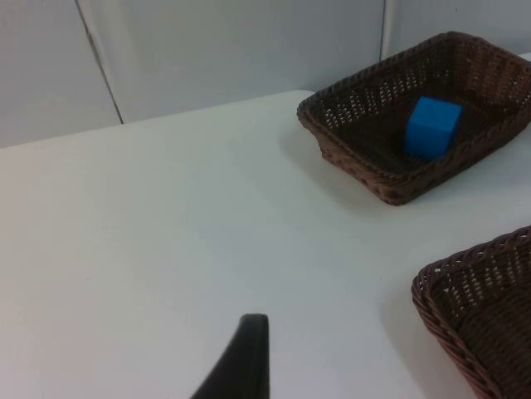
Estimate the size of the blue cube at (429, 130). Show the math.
Actual span ≈ 6.9 cm
Endpoints: (421, 157), (440, 100)
Apparent span = √((440 − 421)² + (157 − 100)²) = 60 px
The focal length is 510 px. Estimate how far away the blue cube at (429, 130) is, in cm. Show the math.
Distance = focal length × actual span / apparent span = 510 × 6.9 / 60 = 58.6 cm
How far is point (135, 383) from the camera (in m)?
0.474
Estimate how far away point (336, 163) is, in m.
0.635
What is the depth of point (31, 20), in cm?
61.8
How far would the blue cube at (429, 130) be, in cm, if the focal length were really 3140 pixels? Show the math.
Distance = focal length × actual span / apparent span = 3140 × 6.9 / 60 = 361.1 cm
